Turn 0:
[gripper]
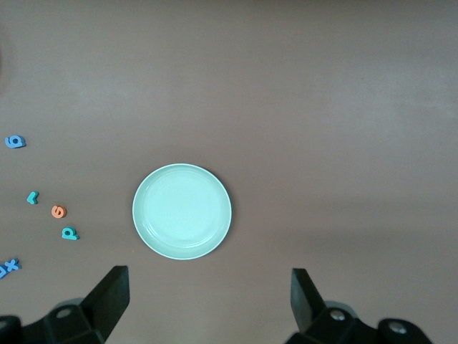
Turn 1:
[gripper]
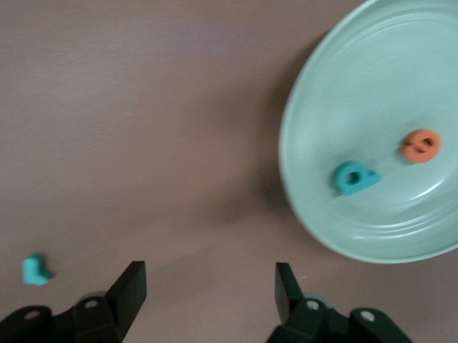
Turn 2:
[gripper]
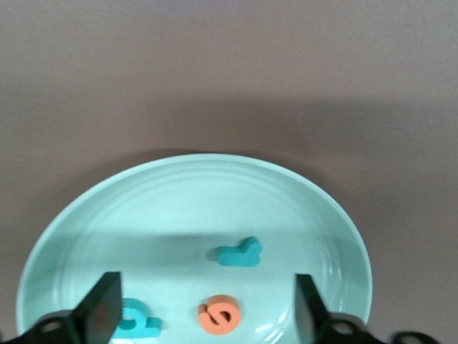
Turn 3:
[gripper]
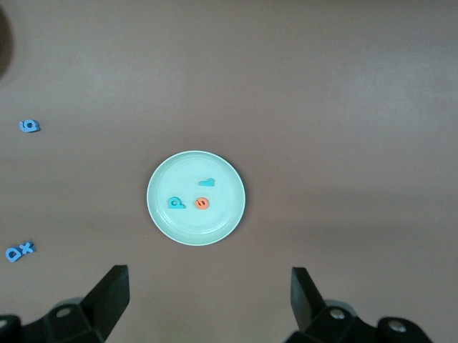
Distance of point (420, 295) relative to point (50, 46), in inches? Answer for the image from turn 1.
~14.9 inches.
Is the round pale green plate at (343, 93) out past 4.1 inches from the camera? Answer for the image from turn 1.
Yes.
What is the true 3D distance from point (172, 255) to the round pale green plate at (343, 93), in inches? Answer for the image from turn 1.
~7.5 inches.
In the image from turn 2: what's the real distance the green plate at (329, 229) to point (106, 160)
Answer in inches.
~5.2 inches.
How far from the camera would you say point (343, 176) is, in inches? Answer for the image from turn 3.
~22.4 inches.
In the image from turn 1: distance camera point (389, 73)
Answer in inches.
~7.6 inches.
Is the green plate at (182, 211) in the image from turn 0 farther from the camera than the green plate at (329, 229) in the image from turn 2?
Yes.
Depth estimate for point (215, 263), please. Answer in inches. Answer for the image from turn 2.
~8.3 inches.
